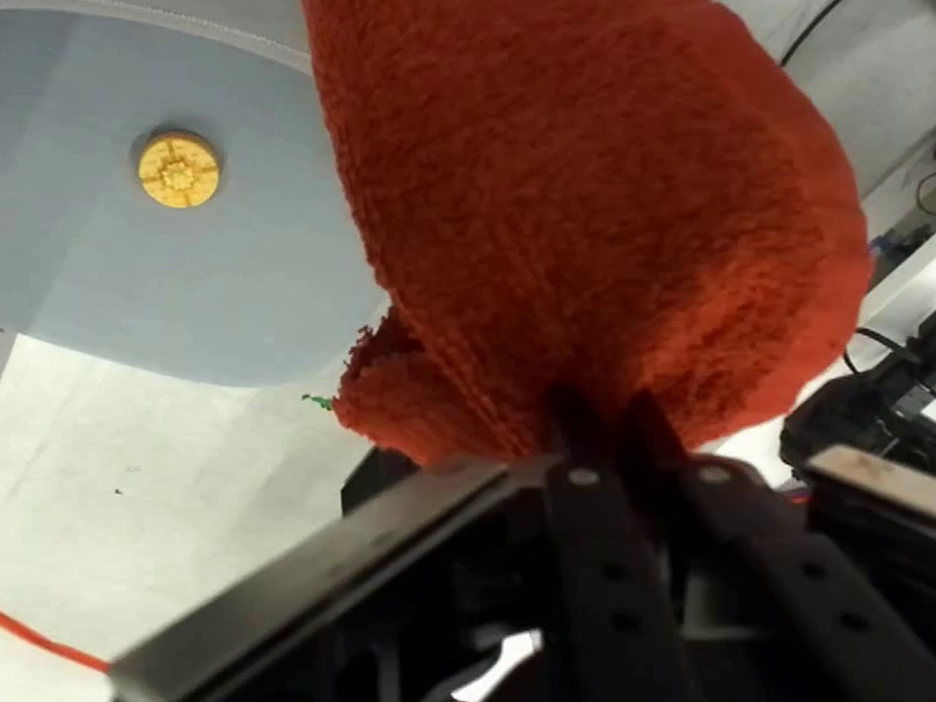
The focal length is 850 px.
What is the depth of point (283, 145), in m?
0.806
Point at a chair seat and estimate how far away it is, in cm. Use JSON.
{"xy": [134, 275], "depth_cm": 87.0}
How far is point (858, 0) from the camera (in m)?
1.214
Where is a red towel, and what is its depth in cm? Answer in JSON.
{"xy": [577, 182], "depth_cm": 17.4}
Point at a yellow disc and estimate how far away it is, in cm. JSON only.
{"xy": [180, 168], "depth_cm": 79.3}
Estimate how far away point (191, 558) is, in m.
1.856
